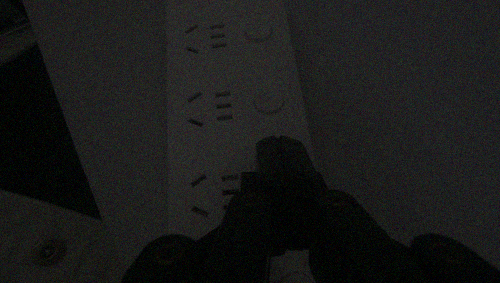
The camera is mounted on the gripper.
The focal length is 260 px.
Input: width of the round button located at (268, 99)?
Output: 0.6 in.
